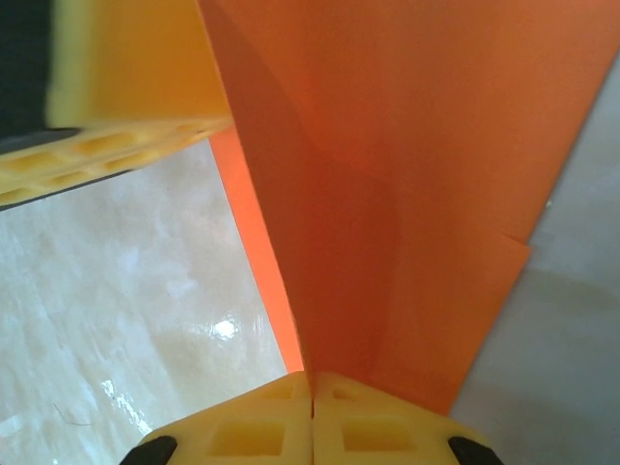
1. Identify the one closer to the camera: the spot at x=5, y=364 or the spot at x=609, y=275.
The spot at x=609, y=275 is closer.
2. Looking at this photo, what's the depth of the spot at x=517, y=389, in millimeters? No need to be exact.
Depth: 80 mm.
3. Can you tell me whether the spot at x=78, y=270 or the spot at x=397, y=163 is closer to the camera?
The spot at x=397, y=163 is closer to the camera.
4. So how far away from us is the spot at x=416, y=301 in this picture, in millimeters? No need to be exact.
Close to 88 mm.
5. how far apart the spot at x=78, y=270 and the spot at x=609, y=275
(Unit: millimeters) No need to be exact.
My estimate is 178 mm.
6. The spot at x=557, y=70 — depth, in millimeters? No need to be exact.
72 mm or so.
7. If I drew a straight line from the spot at x=5, y=364 to the spot at x=517, y=389, how long would it be, in millimeters? No need to be exact.
approx 254 mm
